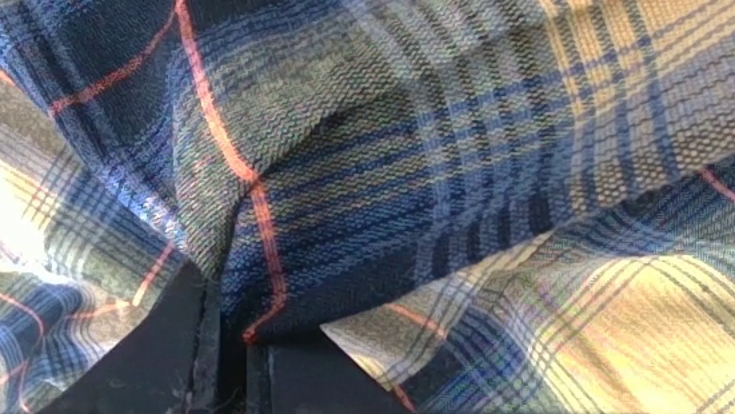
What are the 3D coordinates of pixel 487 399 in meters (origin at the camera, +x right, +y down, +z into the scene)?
(0.033, 0.056, 0.259)

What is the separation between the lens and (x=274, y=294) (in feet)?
0.39

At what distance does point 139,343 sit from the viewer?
0.10 meters

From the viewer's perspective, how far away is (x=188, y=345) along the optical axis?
9.8 centimetres

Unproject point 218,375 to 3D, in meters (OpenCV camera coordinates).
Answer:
(-0.016, 0.018, 0.093)

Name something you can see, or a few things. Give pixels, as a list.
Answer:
- yellow shirt [264, 198]

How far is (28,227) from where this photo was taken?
300mm

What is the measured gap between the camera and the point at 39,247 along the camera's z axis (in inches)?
11.93

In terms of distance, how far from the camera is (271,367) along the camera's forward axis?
0.304ft

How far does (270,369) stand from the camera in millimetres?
93

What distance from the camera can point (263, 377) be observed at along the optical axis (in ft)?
0.30
